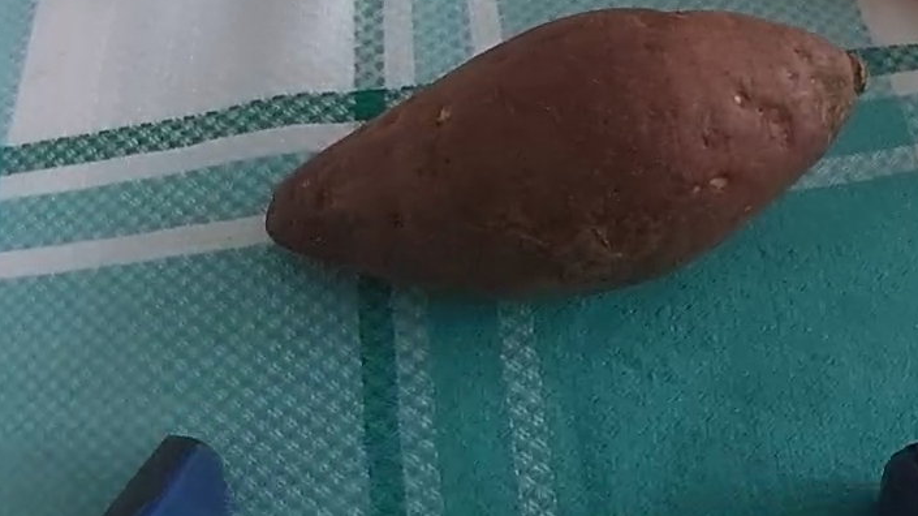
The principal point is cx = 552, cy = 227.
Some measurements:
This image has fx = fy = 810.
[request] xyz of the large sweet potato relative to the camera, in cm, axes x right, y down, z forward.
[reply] (0.3, -0.8, 9.9)
